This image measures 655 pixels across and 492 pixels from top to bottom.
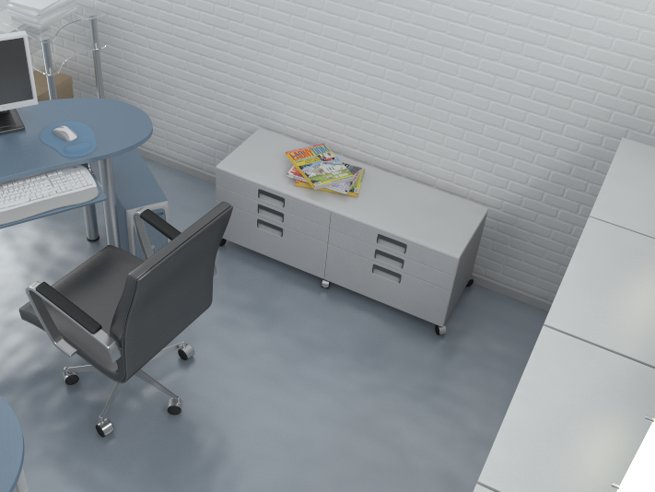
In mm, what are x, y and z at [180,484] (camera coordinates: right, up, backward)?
(-553, -893, -3102)

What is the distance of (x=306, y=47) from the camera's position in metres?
3.81

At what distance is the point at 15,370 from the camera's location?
3448 millimetres

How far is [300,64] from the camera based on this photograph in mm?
3881

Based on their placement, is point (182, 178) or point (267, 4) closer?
point (267, 4)

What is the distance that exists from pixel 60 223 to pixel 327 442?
1.87 metres

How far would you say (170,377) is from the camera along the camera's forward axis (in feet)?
11.4

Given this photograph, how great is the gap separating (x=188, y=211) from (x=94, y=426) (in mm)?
1420

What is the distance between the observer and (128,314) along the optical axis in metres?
2.70

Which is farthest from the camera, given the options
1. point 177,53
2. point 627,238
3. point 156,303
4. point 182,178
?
point 182,178

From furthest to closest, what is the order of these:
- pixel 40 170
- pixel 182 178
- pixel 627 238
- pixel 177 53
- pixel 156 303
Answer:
1. pixel 182 178
2. pixel 177 53
3. pixel 40 170
4. pixel 156 303
5. pixel 627 238

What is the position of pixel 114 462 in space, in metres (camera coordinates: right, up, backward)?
(-0.81, -0.82, -3.15)

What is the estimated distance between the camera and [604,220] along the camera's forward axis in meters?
2.66

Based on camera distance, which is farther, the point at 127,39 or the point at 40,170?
the point at 127,39

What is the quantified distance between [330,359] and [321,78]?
132 cm

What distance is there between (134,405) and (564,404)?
1918 millimetres

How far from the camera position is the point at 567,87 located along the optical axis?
10.9ft

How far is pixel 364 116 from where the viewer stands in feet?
12.7

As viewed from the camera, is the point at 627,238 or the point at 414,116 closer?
the point at 627,238

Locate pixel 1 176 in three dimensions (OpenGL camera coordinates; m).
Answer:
(-1.28, 0.27, -3.22)

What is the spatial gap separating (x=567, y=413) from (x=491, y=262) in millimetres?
2027

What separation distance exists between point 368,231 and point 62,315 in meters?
1.35

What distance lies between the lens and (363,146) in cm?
398
